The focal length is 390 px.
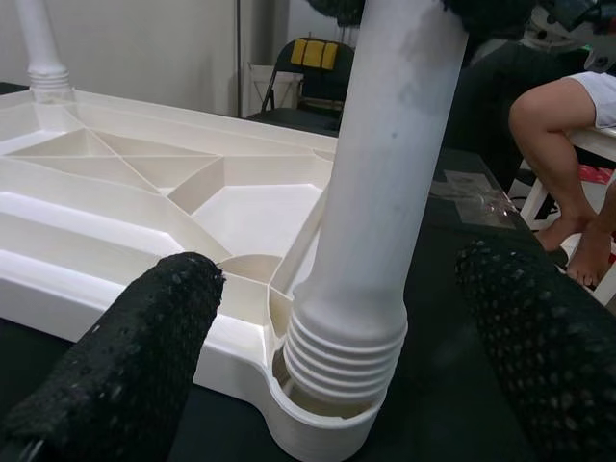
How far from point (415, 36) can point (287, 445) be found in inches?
7.31

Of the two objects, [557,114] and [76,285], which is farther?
[557,114]

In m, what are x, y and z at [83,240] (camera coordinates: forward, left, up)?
(0.243, 0.141, -0.005)

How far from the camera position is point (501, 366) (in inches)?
3.08

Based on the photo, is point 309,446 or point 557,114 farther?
point 557,114

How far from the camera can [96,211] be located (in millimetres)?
321

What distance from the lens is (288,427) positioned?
0.608ft

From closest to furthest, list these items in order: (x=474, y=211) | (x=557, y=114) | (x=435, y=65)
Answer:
1. (x=435, y=65)
2. (x=474, y=211)
3. (x=557, y=114)

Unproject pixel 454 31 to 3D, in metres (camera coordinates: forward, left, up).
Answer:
(0.124, -0.047, 0.064)

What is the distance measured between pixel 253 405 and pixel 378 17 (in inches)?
7.66

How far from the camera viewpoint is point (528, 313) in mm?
72

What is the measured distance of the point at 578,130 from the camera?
998mm

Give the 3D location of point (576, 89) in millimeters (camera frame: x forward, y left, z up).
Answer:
(952, -661, 352)

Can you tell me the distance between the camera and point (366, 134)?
13.9 centimetres

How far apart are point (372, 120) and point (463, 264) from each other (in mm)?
63

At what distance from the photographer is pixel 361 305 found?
16.2 cm

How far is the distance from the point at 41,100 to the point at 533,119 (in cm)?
104.5

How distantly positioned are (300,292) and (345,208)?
0.048 metres

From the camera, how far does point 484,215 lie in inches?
18.56

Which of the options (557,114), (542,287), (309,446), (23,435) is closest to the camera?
(23,435)

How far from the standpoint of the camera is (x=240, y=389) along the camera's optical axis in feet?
0.697

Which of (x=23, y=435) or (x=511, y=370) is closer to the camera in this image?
(x=23, y=435)
